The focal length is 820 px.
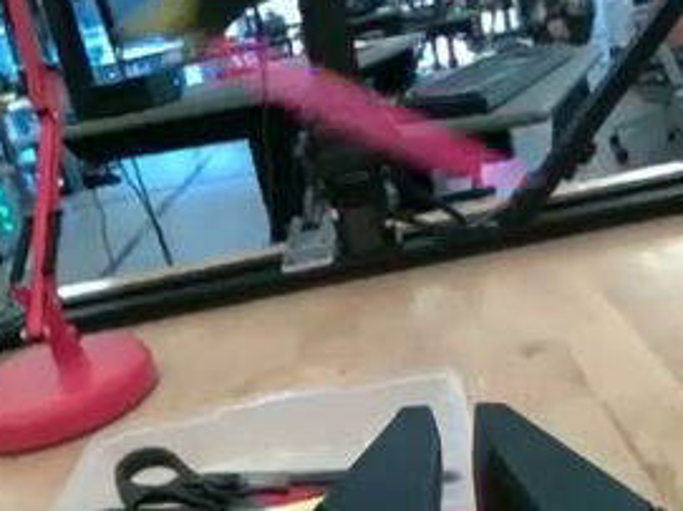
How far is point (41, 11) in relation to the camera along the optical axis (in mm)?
1227

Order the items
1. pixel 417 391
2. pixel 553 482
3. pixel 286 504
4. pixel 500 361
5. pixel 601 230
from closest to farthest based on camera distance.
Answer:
pixel 553 482
pixel 286 504
pixel 417 391
pixel 500 361
pixel 601 230

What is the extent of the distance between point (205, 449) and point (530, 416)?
192 millimetres

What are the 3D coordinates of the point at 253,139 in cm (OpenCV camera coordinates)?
(-13.3, -17.6, 126.1)

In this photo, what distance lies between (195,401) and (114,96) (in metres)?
0.803

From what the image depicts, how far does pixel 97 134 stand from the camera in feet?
4.162

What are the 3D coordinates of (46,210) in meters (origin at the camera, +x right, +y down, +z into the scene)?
(-0.235, -0.036, 0.661)

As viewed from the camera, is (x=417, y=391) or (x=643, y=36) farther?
(x=643, y=36)

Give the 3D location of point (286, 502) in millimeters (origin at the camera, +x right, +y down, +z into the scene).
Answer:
(-27, 123, 404)

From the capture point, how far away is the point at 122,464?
450mm

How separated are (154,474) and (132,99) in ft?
3.027

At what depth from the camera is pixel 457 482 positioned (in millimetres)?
398

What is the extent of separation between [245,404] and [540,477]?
1.383 ft

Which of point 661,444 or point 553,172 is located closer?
point 661,444

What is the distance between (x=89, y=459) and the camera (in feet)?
1.590

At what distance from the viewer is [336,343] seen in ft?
2.093

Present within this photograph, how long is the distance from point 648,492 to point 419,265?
1.332 ft

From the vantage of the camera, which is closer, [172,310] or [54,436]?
[54,436]

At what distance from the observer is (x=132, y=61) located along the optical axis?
1.253 m

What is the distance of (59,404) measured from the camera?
22.95 inches

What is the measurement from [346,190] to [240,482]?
0.382 m

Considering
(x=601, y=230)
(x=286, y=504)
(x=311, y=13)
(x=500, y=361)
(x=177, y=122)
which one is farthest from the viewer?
(x=177, y=122)

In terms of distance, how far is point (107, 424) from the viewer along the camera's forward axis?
588mm
